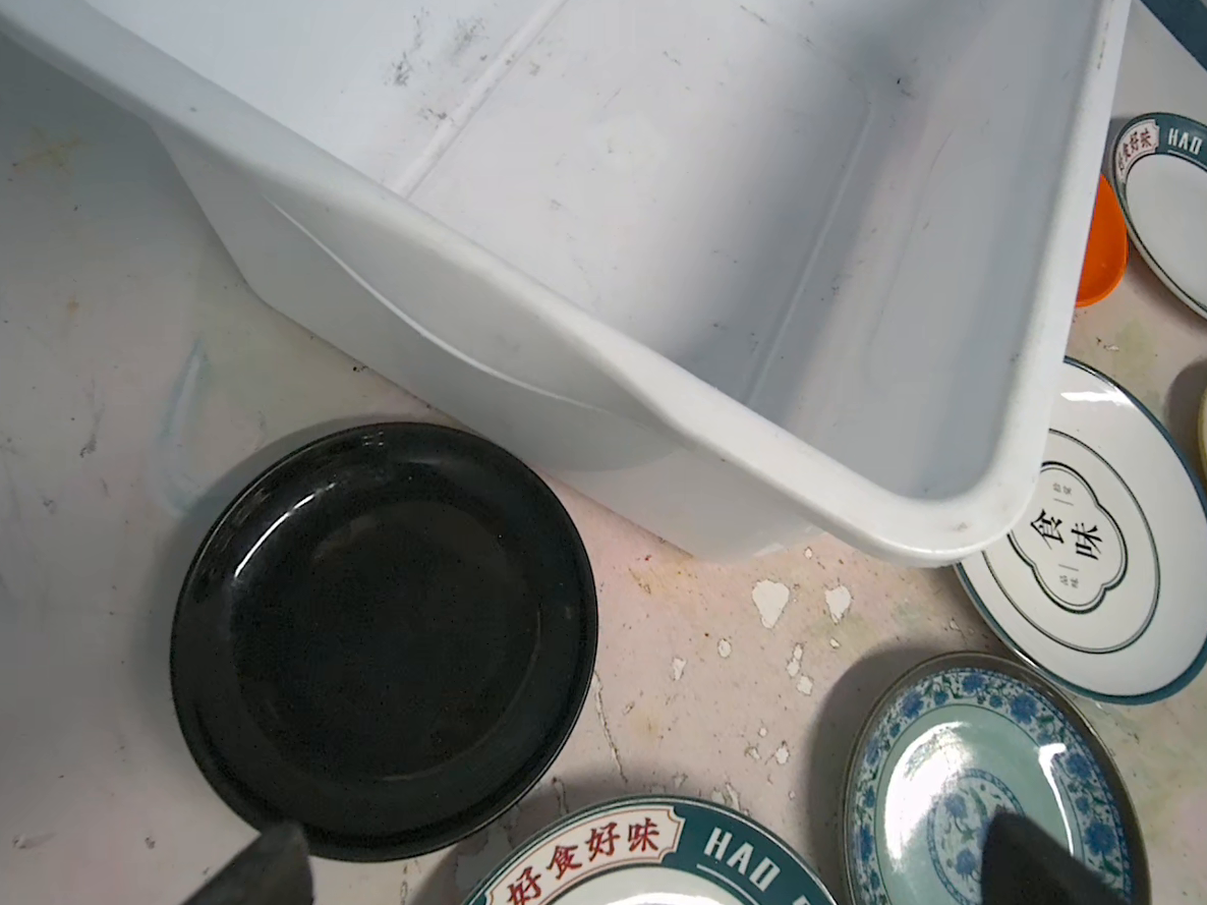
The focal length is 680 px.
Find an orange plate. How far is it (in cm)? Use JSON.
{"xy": [1106, 258], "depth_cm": 43.8}
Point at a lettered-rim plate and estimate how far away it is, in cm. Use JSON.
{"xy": [1153, 134], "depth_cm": 51.7}
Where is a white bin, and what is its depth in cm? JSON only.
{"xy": [624, 93], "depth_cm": 39.1}
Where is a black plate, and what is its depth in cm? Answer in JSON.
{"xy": [387, 592], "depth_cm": 26.6}
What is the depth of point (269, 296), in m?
0.28
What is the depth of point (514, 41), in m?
0.38
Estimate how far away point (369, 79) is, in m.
0.33
